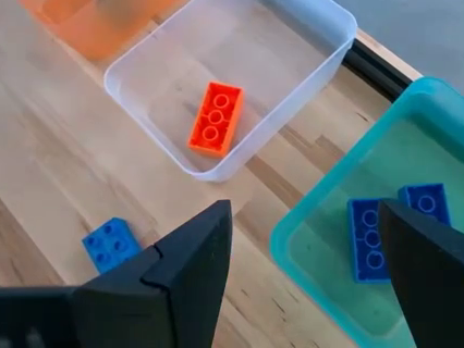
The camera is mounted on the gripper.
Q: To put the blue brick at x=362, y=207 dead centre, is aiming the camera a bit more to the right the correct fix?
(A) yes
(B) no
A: (A) yes
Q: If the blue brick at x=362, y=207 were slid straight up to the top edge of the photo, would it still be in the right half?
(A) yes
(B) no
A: (A) yes
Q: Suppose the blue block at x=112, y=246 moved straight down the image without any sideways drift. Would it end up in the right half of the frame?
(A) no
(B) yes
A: (A) no
